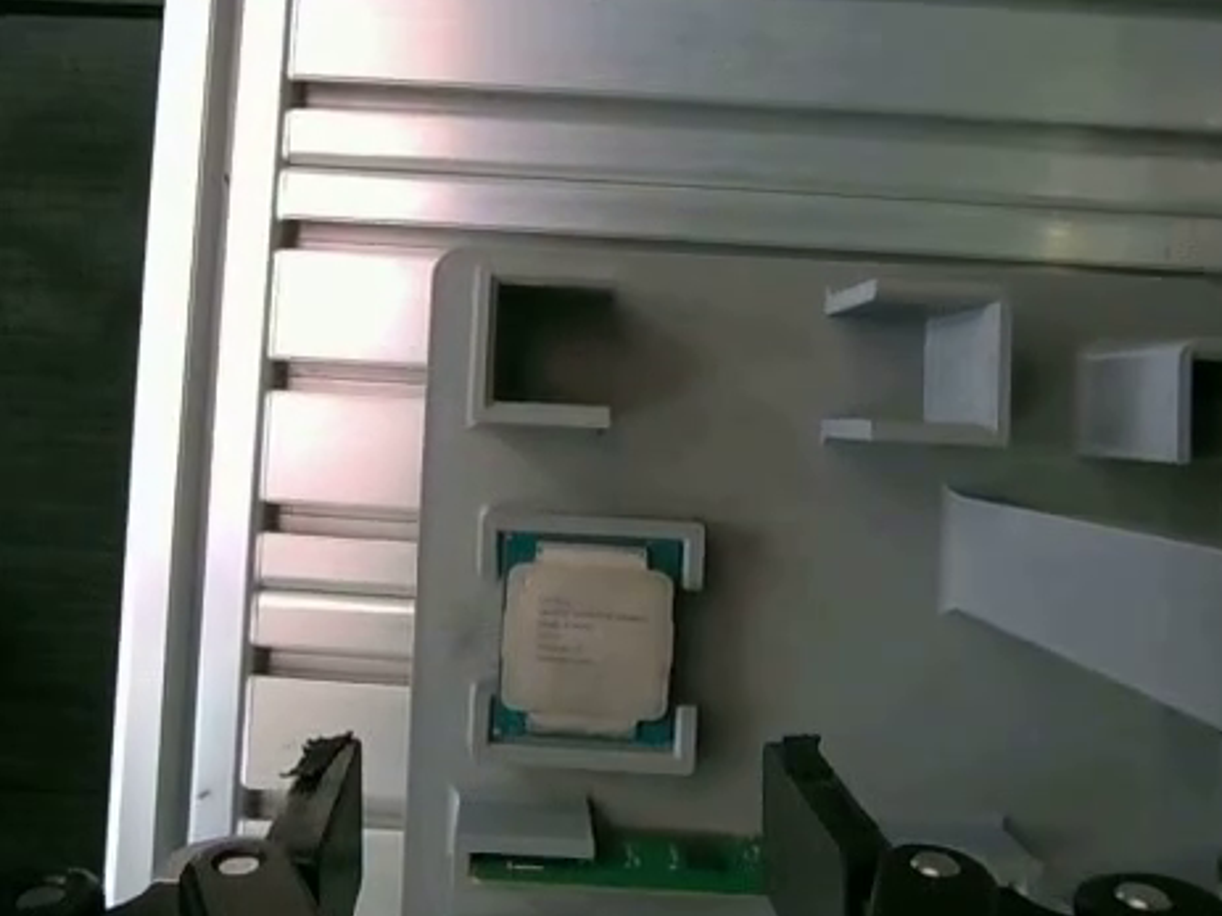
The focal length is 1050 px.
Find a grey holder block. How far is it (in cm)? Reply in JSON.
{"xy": [1154, 399], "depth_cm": 25.1}
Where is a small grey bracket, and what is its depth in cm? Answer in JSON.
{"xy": [956, 326], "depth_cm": 26.3}
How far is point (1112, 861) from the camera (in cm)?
27.7
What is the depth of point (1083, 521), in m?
0.22
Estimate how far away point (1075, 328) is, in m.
0.28
